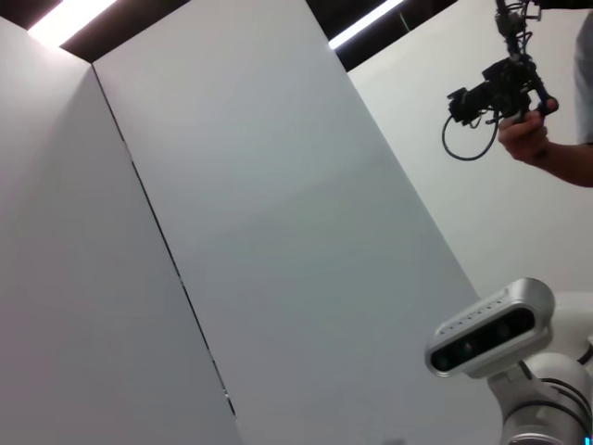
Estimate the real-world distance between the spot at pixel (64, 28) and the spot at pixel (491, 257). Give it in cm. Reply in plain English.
Somewhere around 229.6 cm.
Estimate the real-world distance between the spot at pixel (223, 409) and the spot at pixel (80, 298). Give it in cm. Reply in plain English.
Somewhere around 29.4 cm.
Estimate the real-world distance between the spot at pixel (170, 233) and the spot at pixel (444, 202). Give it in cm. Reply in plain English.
Somewhere around 166.7 cm.
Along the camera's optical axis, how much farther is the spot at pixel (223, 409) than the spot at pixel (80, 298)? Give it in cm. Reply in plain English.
The spot at pixel (223, 409) is 14.7 cm farther back.
